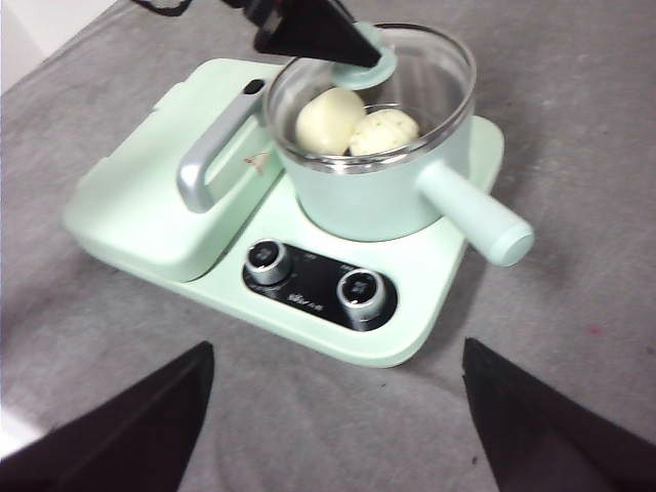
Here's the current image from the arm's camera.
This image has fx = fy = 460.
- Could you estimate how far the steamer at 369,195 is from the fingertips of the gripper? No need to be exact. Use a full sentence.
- Measured from the fingertips, the steamer at 369,195 is 8 inches away.
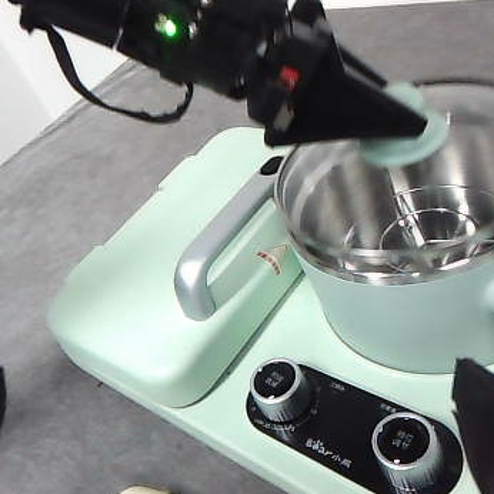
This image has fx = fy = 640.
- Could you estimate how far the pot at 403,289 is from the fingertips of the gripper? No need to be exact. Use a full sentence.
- Measured from the fingertips, the pot at 403,289 is 9 inches away.
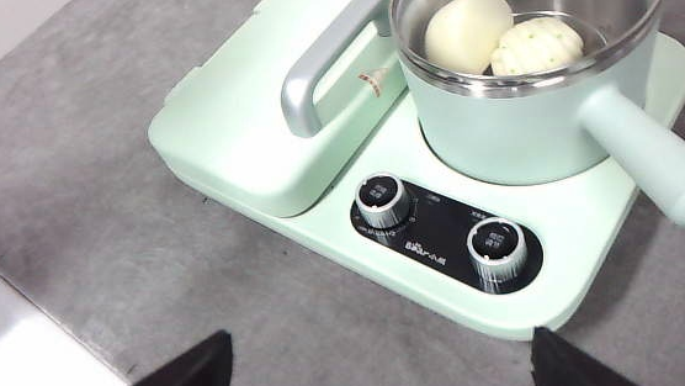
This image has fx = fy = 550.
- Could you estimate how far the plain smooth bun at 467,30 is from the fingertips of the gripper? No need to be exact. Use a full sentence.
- Measured from the fingertips, the plain smooth bun at 467,30 is 11 inches away.
